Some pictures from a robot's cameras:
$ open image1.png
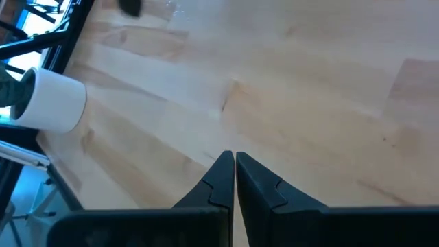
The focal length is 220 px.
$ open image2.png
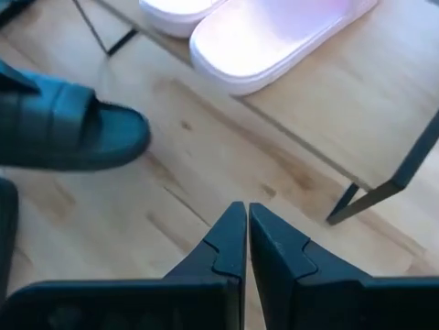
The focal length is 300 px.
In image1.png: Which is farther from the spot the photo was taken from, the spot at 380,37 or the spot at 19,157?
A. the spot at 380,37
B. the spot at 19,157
B.
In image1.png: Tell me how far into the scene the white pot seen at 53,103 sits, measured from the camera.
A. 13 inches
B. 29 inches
A.
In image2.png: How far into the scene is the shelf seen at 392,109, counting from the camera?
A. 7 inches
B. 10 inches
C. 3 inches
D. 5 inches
B.
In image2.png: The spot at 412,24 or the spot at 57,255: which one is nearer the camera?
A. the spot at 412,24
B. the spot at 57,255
A.
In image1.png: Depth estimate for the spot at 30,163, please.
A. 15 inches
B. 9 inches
A.
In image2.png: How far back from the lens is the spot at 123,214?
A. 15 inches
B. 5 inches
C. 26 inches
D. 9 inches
A.
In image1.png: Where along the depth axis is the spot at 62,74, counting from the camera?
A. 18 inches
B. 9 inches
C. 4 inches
A.
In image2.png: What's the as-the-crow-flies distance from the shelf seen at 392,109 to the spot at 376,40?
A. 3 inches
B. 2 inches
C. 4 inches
A.
